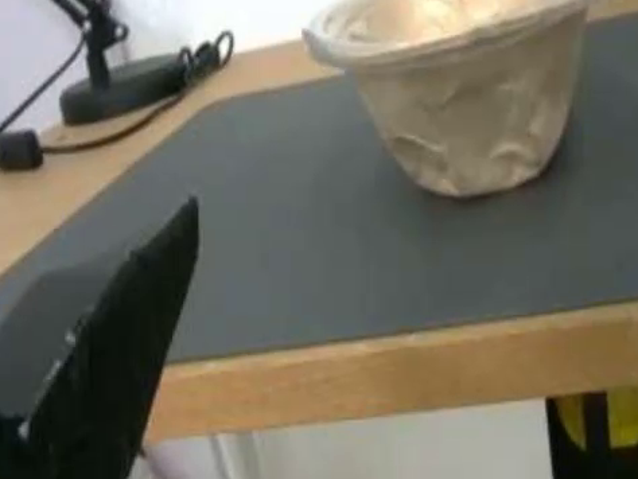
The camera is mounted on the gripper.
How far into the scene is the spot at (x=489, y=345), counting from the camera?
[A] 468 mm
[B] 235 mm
B
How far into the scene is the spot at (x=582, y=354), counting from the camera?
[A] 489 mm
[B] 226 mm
B
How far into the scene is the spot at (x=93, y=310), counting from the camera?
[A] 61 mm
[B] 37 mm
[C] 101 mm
C
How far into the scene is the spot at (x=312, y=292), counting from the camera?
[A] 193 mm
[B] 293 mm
B
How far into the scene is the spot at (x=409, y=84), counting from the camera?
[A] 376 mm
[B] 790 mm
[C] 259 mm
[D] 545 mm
C
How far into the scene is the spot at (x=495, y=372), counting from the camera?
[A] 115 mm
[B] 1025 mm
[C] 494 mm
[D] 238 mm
D
